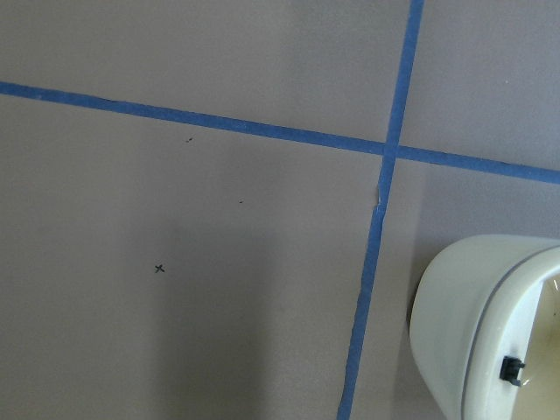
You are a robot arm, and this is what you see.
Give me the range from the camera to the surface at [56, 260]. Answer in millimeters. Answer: roughly 332 millimeters
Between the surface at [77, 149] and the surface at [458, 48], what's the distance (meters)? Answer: roughly 0.314 meters
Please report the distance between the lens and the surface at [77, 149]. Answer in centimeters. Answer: roughly 32.9 centimeters
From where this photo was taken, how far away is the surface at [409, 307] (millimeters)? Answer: roughly 321 millimeters
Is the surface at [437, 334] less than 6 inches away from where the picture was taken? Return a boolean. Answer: false
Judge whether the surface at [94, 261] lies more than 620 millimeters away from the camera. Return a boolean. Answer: false
